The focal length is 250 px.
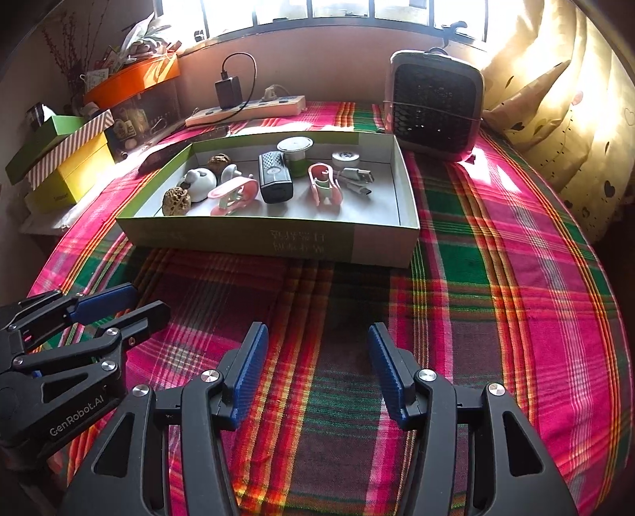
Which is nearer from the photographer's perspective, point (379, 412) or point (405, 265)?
point (379, 412)

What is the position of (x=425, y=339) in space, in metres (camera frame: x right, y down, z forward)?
(0.061, 0.045, 0.122)

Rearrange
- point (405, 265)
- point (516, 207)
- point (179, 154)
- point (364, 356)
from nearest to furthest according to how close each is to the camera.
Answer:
point (364, 356) → point (405, 265) → point (516, 207) → point (179, 154)

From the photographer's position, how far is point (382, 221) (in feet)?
0.601

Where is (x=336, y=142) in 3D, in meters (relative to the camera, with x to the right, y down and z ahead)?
(0.019, -0.120, 0.234)

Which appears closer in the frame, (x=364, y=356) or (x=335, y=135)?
(x=364, y=356)

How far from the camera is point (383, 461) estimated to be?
82 mm

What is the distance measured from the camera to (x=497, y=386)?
5.9cm

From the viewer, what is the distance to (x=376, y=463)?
82 mm

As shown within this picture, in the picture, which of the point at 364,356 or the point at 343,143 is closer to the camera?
the point at 364,356

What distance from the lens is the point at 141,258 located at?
177mm

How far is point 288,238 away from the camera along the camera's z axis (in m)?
0.148

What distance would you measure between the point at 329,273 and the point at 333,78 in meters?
0.526

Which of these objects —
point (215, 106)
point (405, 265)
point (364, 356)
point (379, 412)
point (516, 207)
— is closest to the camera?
point (379, 412)

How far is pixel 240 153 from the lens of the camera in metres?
0.258

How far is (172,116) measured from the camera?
1.661 ft

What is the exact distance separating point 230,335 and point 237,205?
0.113m

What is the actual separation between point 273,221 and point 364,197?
97 millimetres

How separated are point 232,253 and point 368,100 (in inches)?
20.26

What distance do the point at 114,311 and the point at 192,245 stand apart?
80mm

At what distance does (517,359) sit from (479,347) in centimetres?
3.2

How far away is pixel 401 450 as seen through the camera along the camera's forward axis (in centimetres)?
8.4

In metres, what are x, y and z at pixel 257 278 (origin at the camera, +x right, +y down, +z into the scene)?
(-0.039, 0.013, 0.156)
